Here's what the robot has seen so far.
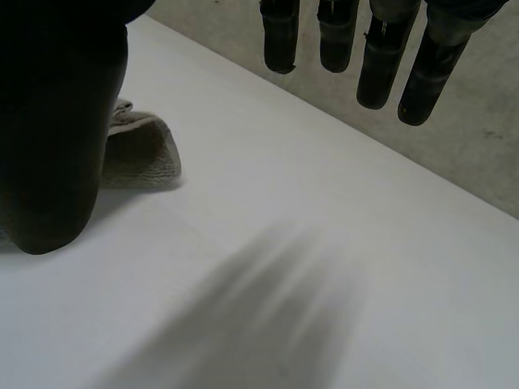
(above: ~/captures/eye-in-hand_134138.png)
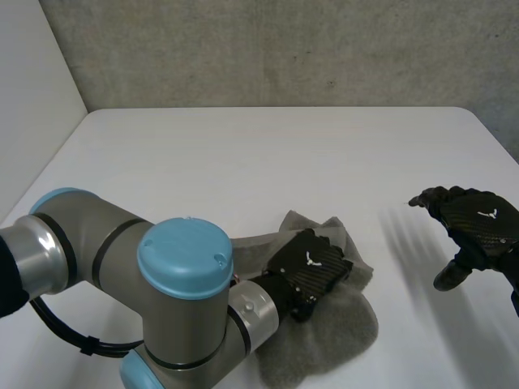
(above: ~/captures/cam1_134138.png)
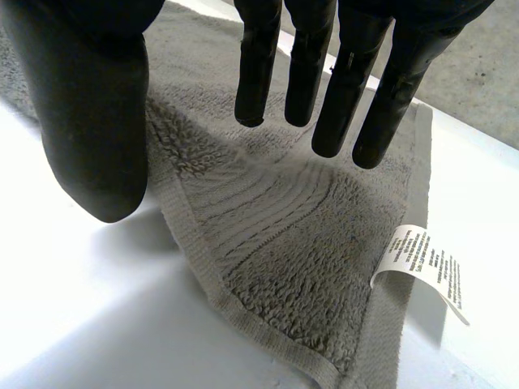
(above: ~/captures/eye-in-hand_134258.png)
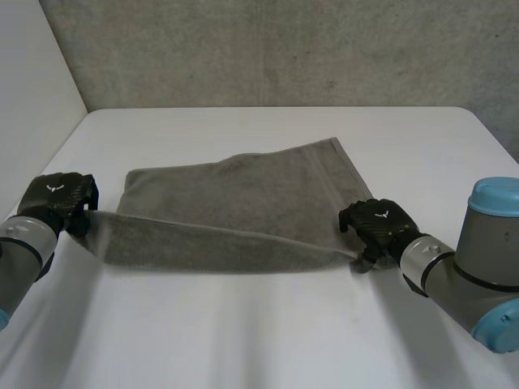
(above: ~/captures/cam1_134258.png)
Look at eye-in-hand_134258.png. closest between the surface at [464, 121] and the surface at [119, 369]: the surface at [119, 369]
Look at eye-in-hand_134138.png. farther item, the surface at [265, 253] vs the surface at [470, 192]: the surface at [470, 192]
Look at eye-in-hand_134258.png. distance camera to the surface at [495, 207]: 27.8 cm
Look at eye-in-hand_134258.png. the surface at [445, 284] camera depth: 13.4 cm
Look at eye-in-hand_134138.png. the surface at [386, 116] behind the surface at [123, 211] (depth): 44.3 cm
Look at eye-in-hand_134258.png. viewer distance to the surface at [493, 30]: 49.9 cm
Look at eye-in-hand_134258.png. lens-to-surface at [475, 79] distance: 53.0 cm
